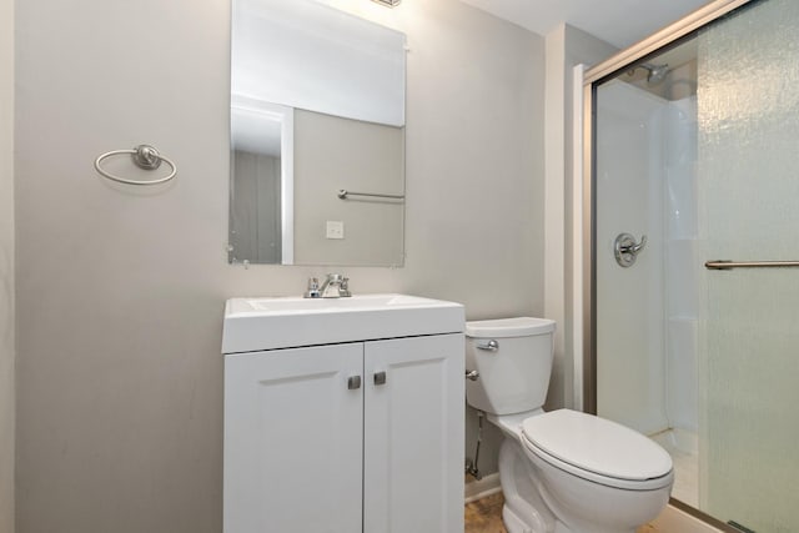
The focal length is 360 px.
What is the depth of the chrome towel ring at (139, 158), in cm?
101.8
